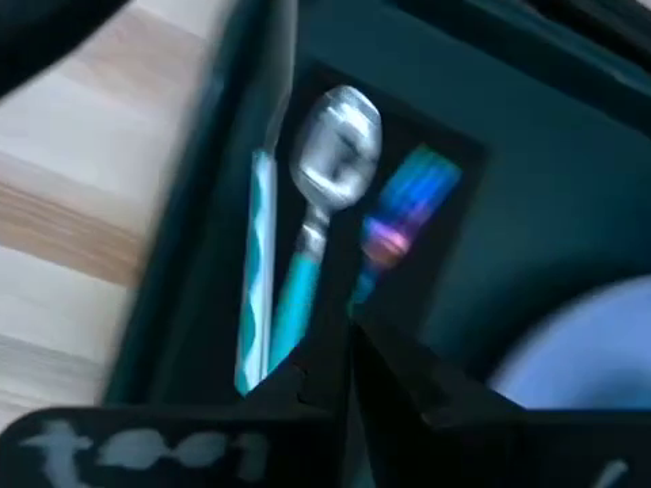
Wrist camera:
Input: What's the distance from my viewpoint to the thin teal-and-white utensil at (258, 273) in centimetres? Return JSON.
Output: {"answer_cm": 23.0}
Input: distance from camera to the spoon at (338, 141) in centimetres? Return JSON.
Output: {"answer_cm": 22.4}
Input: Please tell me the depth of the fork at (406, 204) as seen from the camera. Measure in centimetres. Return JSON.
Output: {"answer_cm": 24.4}
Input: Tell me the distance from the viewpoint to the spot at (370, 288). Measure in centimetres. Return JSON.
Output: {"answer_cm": 24.7}
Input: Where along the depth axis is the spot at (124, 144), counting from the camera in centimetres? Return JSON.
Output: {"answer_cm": 21.4}
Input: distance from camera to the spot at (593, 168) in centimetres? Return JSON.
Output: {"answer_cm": 26.8}
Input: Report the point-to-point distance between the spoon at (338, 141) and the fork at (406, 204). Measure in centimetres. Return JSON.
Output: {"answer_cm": 5.2}
